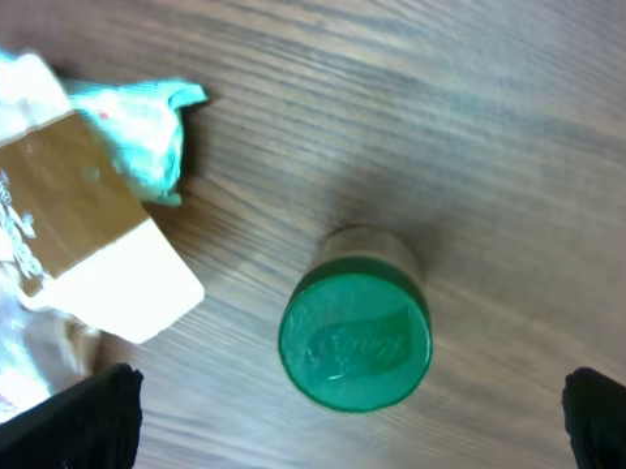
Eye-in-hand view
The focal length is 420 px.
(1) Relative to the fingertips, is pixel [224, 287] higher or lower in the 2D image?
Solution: Higher
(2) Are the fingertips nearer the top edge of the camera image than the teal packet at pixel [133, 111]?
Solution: No
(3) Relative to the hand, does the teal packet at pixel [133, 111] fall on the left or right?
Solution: Left
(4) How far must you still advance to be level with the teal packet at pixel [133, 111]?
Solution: 14.0cm
